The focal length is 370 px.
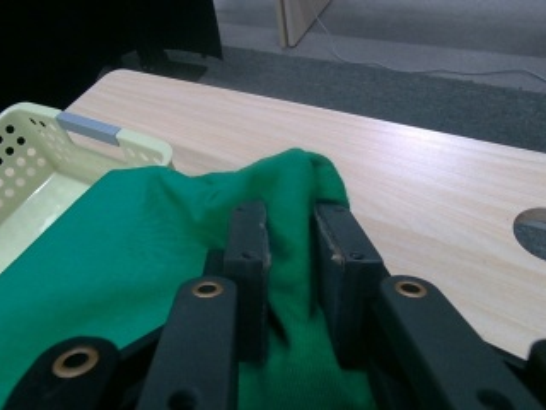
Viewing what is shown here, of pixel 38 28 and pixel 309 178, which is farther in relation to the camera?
pixel 38 28

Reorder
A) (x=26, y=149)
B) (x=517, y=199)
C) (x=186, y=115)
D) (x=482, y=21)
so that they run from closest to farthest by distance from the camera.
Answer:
1. (x=517, y=199)
2. (x=26, y=149)
3. (x=186, y=115)
4. (x=482, y=21)

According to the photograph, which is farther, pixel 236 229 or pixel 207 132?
pixel 207 132

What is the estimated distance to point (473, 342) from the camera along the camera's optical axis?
0.057m

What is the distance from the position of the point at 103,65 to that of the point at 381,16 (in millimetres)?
1294

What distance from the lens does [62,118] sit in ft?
1.074

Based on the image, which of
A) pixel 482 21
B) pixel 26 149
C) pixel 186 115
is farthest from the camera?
pixel 482 21

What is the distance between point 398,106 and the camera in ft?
4.584

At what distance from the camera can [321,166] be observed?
0.133 m

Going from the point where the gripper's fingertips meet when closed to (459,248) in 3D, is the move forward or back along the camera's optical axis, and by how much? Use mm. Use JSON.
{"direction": "forward", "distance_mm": 179}

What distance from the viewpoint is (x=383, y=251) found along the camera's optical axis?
0.981ft

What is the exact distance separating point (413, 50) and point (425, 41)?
3.06 inches

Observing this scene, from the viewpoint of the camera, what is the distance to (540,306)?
0.259 meters

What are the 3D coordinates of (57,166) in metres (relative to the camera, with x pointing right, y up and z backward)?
(-0.242, 0.043, -0.401)

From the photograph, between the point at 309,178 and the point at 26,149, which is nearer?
the point at 309,178

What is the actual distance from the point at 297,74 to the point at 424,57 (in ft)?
1.701

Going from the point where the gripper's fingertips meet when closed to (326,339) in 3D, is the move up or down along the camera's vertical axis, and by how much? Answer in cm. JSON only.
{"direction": "down", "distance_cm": 2.3}

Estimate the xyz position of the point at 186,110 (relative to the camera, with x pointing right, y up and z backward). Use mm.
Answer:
(-105, 115, -447)

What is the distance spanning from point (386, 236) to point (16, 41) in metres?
1.377

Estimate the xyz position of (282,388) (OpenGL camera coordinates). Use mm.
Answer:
(2, -39, -78)

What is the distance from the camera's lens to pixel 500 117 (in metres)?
1.304

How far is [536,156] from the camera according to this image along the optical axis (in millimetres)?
336

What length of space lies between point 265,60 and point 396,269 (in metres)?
1.578

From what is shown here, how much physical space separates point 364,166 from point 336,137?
0.048 meters

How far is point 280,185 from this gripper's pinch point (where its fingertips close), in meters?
0.017

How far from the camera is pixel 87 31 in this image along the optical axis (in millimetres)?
1372

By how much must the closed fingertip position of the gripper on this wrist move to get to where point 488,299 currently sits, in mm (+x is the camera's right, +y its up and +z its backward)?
(148, -60, -154)
